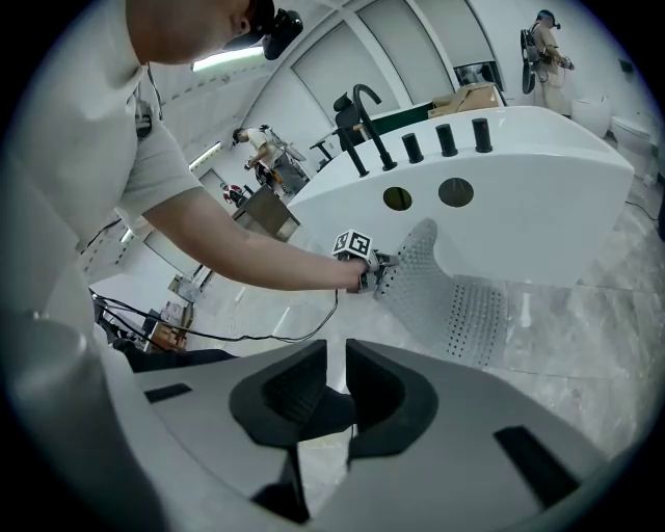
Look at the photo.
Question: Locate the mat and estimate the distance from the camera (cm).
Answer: (461, 307), 56 cm

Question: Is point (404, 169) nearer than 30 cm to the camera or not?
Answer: no

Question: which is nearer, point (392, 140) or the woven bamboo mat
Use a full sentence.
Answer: I don't see any woven bamboo mat in this image.

